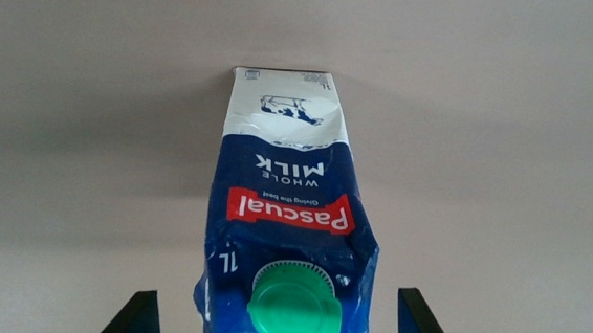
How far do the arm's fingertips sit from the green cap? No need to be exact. 23 mm
